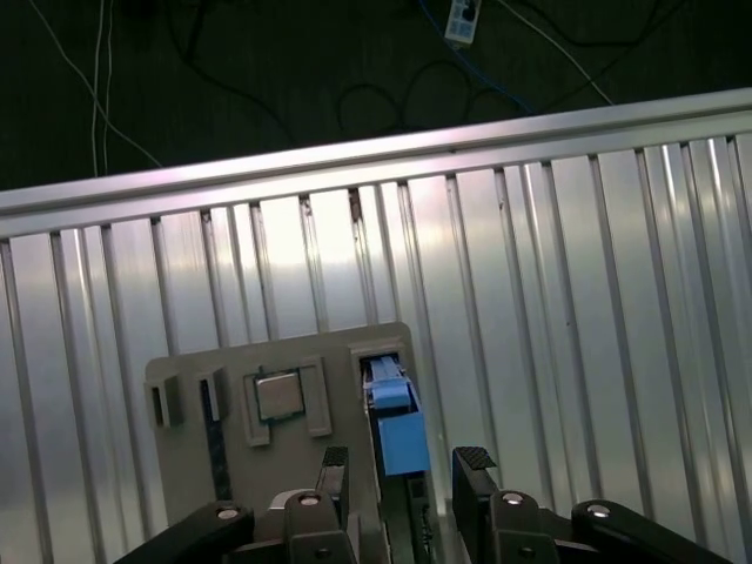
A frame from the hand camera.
the square processor chip width (real): 1.3 inches.
the square processor chip camera depth: 13.9 inches.
the grey fixture vs the disk closest: The disk.
distance between the slatted metal table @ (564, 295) and the square processor chip @ (280, 396): 9.5 inches.
